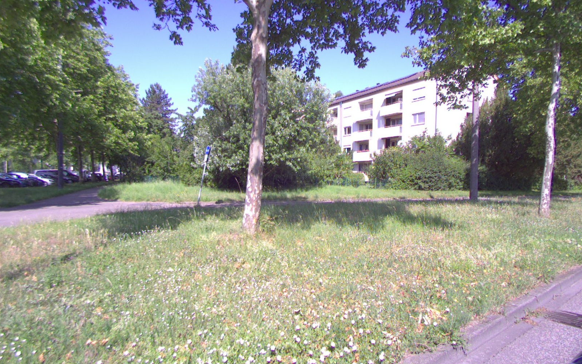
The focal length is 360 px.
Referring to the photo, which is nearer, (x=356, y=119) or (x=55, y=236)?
(x=55, y=236)

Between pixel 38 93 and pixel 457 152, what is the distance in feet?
122

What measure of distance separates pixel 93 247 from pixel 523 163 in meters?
38.5

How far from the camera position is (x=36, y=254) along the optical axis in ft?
20.2

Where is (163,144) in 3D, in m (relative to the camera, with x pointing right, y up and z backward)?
(-12.14, 3.48, -34.41)

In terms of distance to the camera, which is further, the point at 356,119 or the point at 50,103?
the point at 356,119

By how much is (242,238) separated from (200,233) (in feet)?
3.58

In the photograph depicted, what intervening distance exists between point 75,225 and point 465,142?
3651cm

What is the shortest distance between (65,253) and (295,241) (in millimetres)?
4172

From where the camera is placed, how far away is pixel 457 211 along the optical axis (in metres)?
13.6

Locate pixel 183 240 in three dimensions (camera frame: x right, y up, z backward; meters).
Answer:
(-2.14, -1.12, -7.13)

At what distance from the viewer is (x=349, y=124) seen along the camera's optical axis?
53.5 metres

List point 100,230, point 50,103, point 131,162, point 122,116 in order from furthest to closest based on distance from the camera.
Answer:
point 131,162
point 122,116
point 50,103
point 100,230

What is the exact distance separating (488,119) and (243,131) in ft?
86.4

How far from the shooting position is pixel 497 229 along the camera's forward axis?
30.5 feet

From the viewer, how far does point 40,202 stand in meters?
18.3

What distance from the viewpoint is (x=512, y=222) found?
10106mm

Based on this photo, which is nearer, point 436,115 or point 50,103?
point 50,103

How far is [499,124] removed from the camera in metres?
34.6

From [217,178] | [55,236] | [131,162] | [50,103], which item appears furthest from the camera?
[131,162]

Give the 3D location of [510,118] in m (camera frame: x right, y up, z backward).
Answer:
(22.39, 6.24, -36.76)

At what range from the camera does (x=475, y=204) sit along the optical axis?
1634 centimetres

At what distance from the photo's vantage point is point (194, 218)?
10011 millimetres
